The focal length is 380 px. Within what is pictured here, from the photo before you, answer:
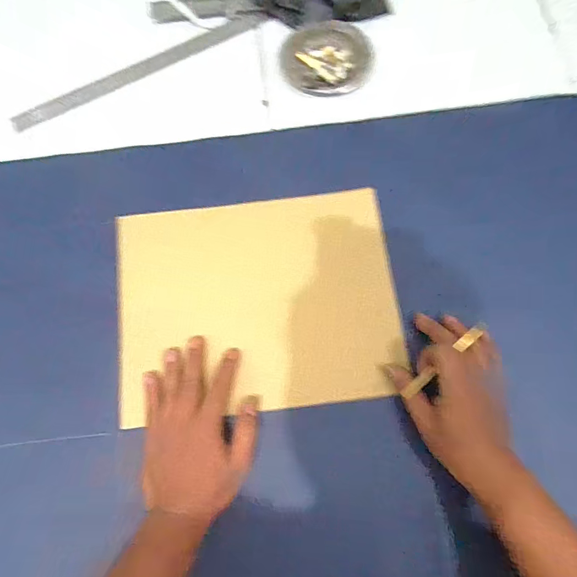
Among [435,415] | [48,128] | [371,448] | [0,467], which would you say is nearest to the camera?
[435,415]

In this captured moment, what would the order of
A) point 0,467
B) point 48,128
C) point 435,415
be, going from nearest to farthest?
point 435,415, point 48,128, point 0,467

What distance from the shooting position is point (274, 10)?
0.526m

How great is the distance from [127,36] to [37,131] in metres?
0.418

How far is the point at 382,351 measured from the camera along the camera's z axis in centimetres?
41.0

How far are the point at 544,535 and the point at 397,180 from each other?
0.426 m

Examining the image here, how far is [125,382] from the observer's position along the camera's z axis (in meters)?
0.401

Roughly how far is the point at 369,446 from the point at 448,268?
31.2 centimetres

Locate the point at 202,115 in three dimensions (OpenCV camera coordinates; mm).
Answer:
(-116, -232, 510)

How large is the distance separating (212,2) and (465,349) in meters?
0.555

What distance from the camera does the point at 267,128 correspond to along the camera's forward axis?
1.631 feet

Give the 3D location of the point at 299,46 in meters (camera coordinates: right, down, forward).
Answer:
(0.015, -0.321, 0.505)

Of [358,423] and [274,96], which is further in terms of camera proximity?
[274,96]

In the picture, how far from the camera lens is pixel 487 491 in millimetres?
323

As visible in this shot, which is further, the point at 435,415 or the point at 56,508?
the point at 56,508

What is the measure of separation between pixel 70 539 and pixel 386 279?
62.4 cm

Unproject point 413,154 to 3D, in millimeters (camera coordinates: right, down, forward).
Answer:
(172, -185, 524)

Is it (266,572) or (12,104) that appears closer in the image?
(266,572)

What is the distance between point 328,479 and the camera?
1.316ft

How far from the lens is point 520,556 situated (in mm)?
298

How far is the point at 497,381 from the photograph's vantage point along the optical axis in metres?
0.363

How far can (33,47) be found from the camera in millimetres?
638

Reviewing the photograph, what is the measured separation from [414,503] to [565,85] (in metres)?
0.545
